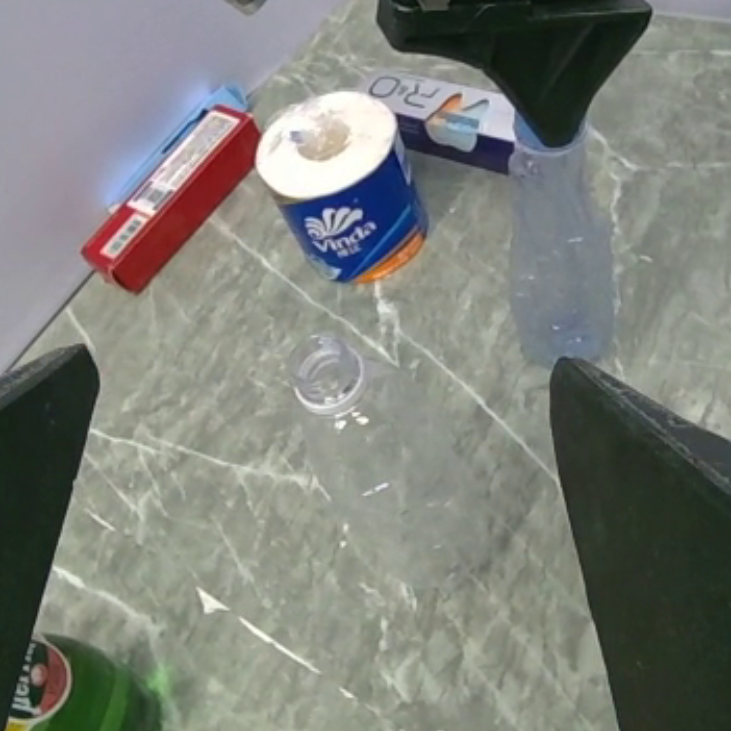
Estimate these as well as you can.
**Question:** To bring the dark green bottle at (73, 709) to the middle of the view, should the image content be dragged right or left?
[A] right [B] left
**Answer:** A

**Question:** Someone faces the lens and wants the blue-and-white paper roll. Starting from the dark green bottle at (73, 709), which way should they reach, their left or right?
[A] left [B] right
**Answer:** A

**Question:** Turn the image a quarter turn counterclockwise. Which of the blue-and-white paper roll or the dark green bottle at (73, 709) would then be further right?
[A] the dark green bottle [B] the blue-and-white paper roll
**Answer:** A

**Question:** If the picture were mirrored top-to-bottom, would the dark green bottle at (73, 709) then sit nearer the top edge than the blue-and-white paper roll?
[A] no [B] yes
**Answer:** B

